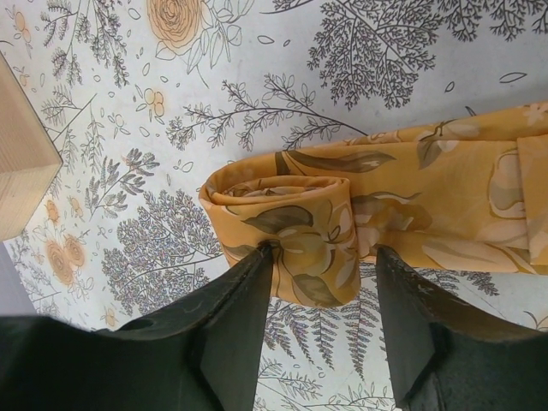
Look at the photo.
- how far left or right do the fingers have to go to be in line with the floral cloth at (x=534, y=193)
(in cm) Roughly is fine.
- Right 7 centimetres.
